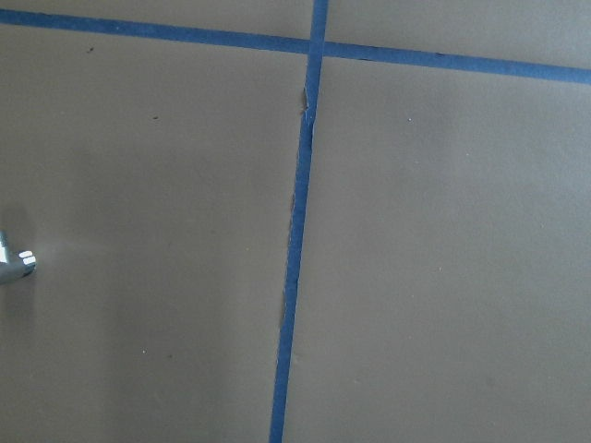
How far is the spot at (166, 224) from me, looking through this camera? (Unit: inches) Maybe 12.4 in.
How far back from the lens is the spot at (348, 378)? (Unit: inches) Around 13.0 in.
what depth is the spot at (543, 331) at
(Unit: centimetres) Approximately 32.8 cm.
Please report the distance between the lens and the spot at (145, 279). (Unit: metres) It's about 0.320 m away.
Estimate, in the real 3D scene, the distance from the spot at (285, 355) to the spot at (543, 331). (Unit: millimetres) 199 mm or so.
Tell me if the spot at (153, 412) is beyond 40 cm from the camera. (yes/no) No
